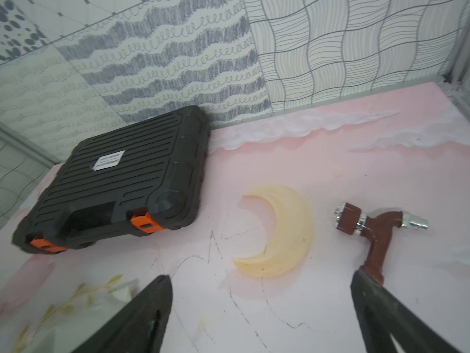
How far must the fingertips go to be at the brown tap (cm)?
20.4
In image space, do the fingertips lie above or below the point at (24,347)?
above
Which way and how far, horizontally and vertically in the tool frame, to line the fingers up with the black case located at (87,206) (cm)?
33.2 to the left, then 13.5 down
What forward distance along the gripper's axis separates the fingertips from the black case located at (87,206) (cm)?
24.4
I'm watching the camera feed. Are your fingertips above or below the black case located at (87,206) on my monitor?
below
